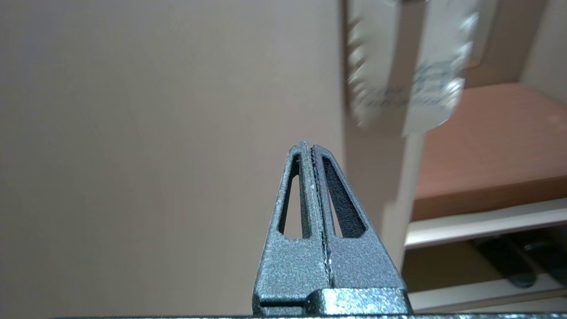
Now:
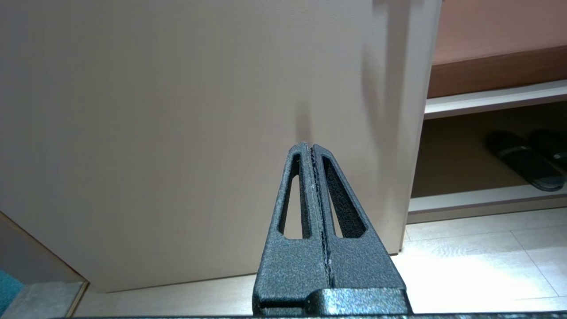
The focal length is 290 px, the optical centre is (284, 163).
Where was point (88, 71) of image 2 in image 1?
[50, 286]
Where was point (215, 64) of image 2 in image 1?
[188, 268]
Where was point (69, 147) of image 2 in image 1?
out of view
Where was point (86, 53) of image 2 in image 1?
[46, 275]
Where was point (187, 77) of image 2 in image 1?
[158, 279]
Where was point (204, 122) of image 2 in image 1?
[179, 307]
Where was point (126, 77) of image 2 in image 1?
[92, 286]
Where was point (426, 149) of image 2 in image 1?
hidden
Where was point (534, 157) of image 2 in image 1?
[507, 249]
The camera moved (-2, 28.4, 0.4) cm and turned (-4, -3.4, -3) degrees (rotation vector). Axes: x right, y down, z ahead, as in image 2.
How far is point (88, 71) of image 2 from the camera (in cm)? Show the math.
Same point in image 1: (50, 286)
Lens distortion: small
Without the rotation = (50, 286) rotated by (4, 3.4, 3) degrees = (77, 247)
Parallax in y = 247 - 71 = 176 px
Pixels from centre = 247 - 163 = 84 px
Depth = (focal length · move down - pixels from centre · move ahead) / parallax = (290 · 28.4 - 84 · 0.4) / 176 = (8236 - 33.6) / 176 = 8202.4 / 176 = 46.6 cm
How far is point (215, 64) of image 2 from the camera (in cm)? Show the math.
Same point in image 1: (188, 268)
Lens distortion: small
Without the rotation = (188, 268) rotated by (4, 3.4, 3) degrees = (204, 240)
Parallax in y = 240 - 64 = 176 px
Pixels from centre = 240 - 163 = 77 px
Depth = (focal length · move down - pixels from centre · move ahead) / parallax = (290 · 28.4 - 77 · 0.4) / 176 = (8236 - 30.8) / 176 = 8205.2 / 176 = 46.6 cm
